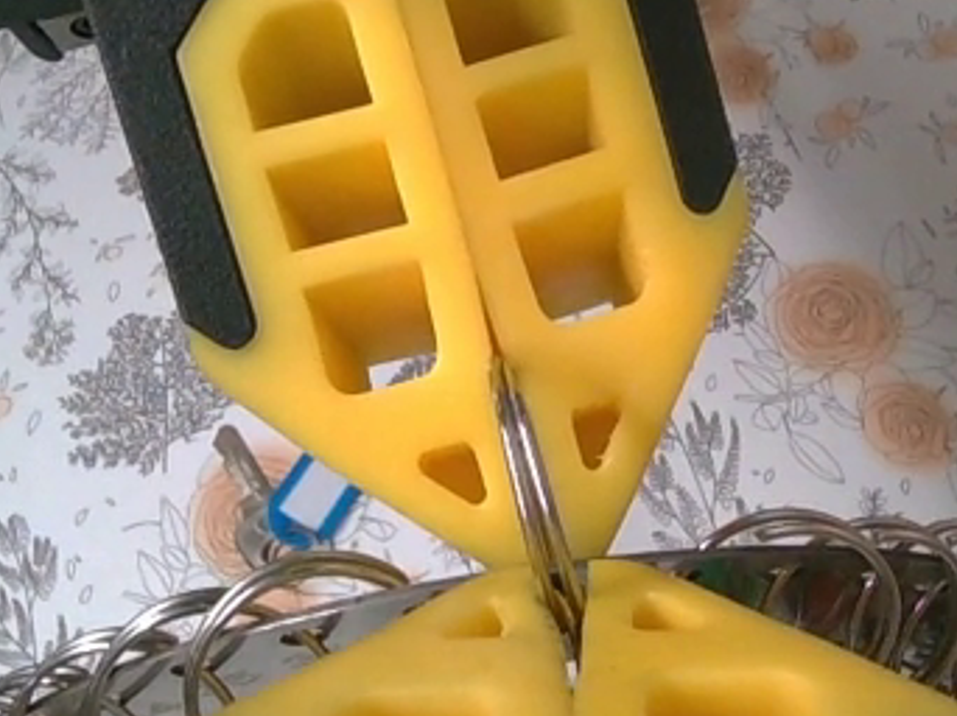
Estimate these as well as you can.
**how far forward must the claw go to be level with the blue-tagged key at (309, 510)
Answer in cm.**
Approx. 19.4 centimeters

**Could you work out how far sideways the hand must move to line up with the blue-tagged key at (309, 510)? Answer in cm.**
Left: 7.5 centimeters

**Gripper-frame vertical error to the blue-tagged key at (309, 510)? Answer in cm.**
Down: 15.4 centimeters

